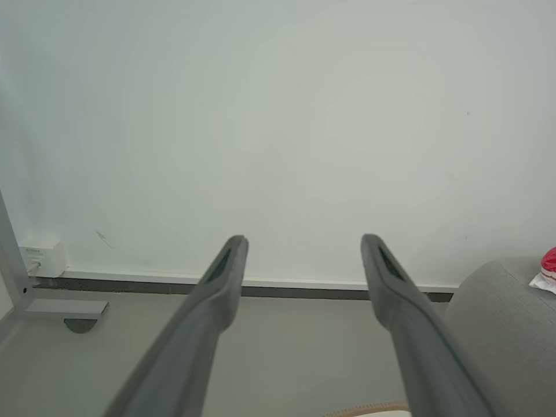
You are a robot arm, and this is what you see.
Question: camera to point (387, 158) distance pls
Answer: 70.5 cm

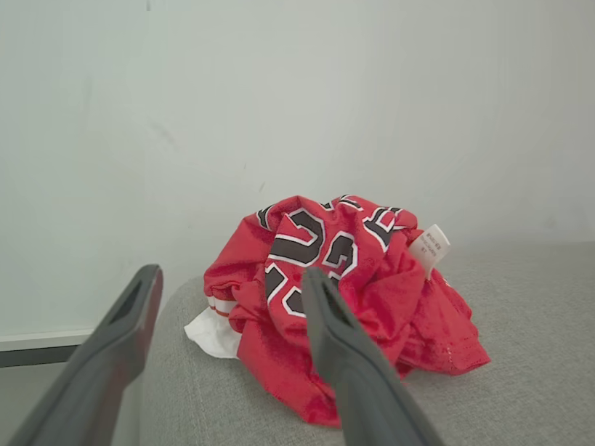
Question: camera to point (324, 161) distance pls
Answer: 63.3 cm

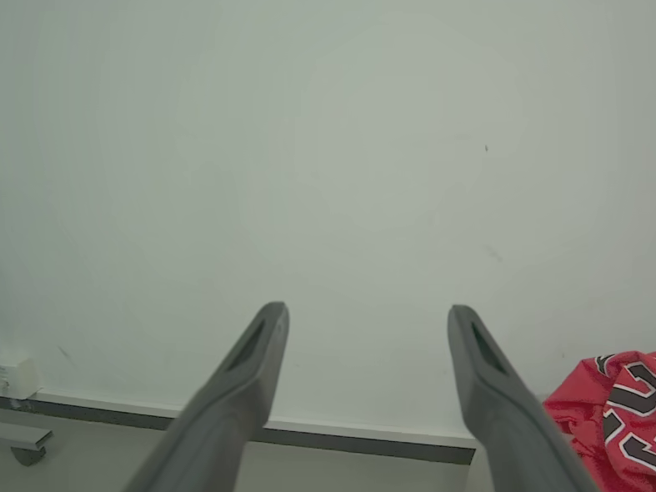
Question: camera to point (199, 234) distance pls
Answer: 77.2 cm

